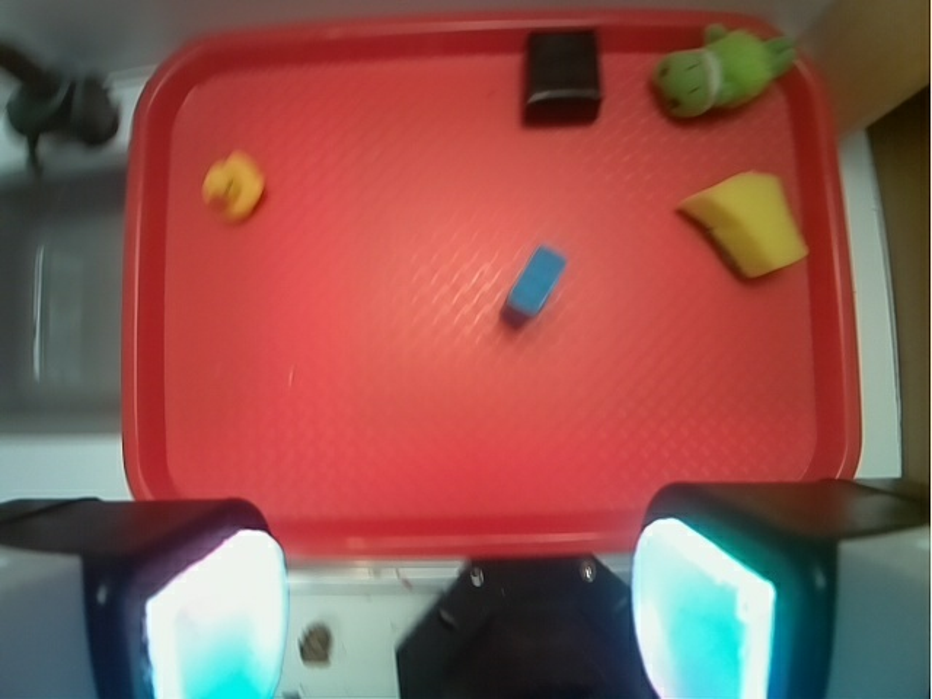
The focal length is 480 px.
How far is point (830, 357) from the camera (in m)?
0.26
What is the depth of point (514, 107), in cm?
27.9
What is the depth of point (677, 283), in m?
0.27
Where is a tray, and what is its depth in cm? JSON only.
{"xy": [160, 437], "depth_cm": 28.0}
